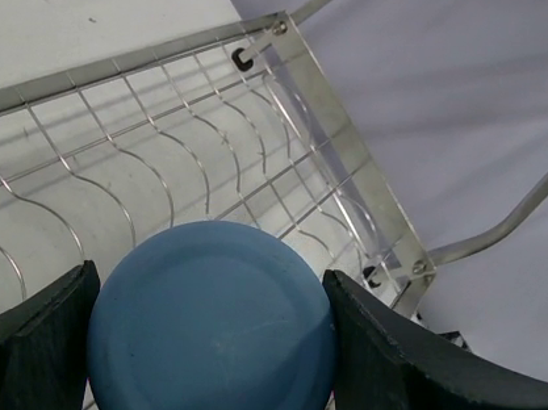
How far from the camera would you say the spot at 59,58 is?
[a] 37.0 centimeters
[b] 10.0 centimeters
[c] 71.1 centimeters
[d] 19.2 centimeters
[a] 37.0 centimeters
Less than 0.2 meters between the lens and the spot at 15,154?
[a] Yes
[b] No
[b] No
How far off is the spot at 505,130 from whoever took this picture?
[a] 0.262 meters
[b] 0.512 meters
[b] 0.512 meters
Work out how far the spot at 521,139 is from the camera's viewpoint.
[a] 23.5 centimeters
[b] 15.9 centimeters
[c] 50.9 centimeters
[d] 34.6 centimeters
[c] 50.9 centimeters
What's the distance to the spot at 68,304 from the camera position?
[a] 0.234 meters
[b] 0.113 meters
[b] 0.113 meters
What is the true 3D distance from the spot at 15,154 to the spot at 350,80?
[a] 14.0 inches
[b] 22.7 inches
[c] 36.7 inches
[a] 14.0 inches
